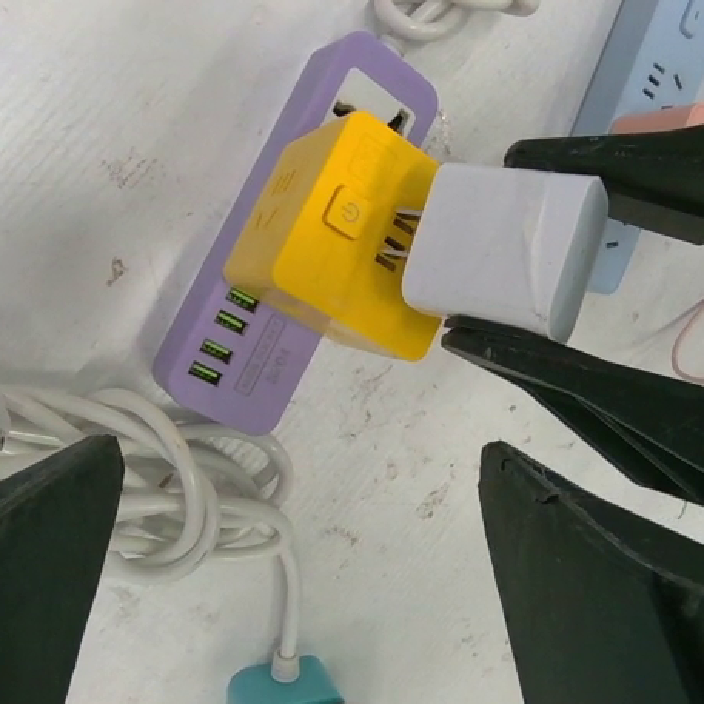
Of the light blue power strip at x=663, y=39 and the white charger block at x=513, y=222, how many sit further left in the photo than the white charger block at x=513, y=222: none or one? Answer: None
Suppose the image is mirrored top-to-bottom; is the white charger block at x=513, y=222 then positioned higher in it than the light blue power strip? Answer: Yes
Moving straight at a fixed speed, which of the white charger block at x=513, y=222 or the light blue power strip would take the camera fewer seconds to touch? Answer: The white charger block
Reading the image from its left edge, does the light blue power strip come later than the white charger block at x=513, y=222? Answer: Yes
In top-left-origin pixel coordinates, is the y of the light blue power strip minus the y of the yellow socket cube at x=318, y=258 negative or positive? Answer: Negative
